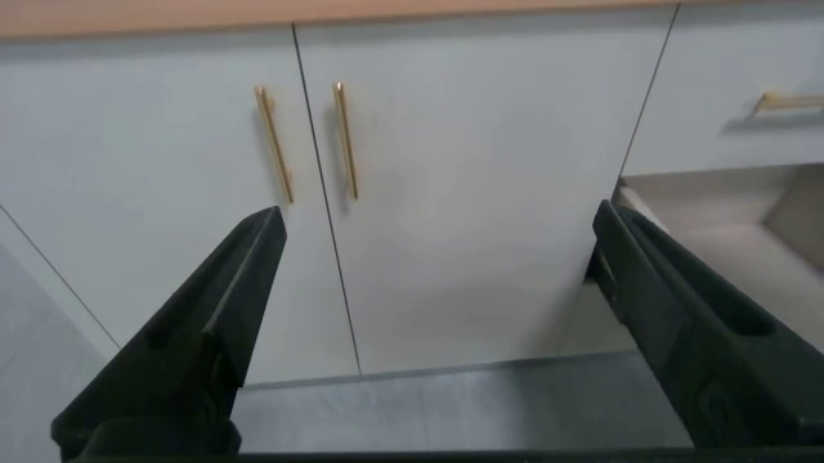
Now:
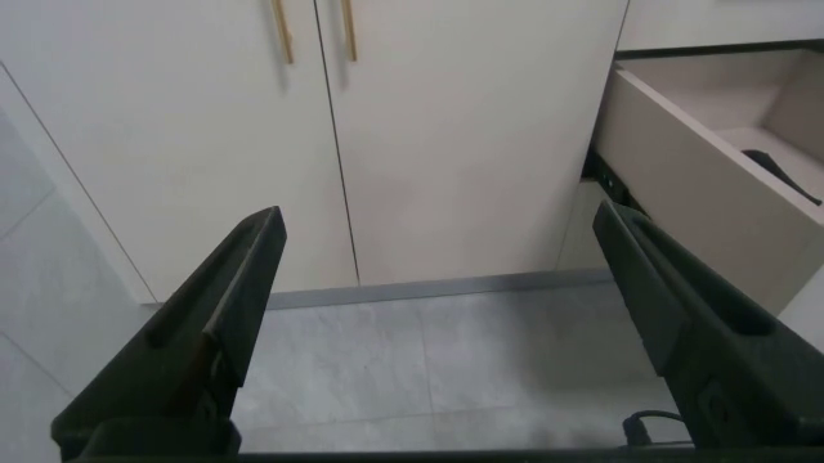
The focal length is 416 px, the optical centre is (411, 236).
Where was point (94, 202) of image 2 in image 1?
[93, 314]
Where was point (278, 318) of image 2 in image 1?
[280, 397]
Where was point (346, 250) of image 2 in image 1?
[347, 344]
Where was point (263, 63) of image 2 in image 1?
[262, 196]
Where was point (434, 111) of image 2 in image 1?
[436, 230]
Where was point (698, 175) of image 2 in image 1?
hidden
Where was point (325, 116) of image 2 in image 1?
[325, 237]
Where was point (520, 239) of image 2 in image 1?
[521, 330]
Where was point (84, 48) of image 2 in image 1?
[80, 189]
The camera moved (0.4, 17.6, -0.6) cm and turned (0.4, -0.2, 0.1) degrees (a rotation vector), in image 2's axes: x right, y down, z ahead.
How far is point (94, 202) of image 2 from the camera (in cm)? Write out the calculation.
Same point in image 1: (93, 314)
Lens distortion: too large to triangulate
Estimated depth ≈ 62.4 cm
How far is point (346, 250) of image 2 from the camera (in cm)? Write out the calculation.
Same point in image 1: (347, 344)
Lens distortion: small
Corrected for the turn = (347, 344) rotated by (-0.4, 0.2, -0.1) degrees = (349, 347)
Shift in y = 347 - 250 = 97 px
Pixels from centre = 347 - 236 = 111 px
Depth = (focal length · move down - pixels from centre · move ahead) / shift = (416 · 17.6 - 111 · (-0.6)) / 97 = (7321.6 - (-66.6)) / 97 = 7388.2 / 97 = 76.2 cm
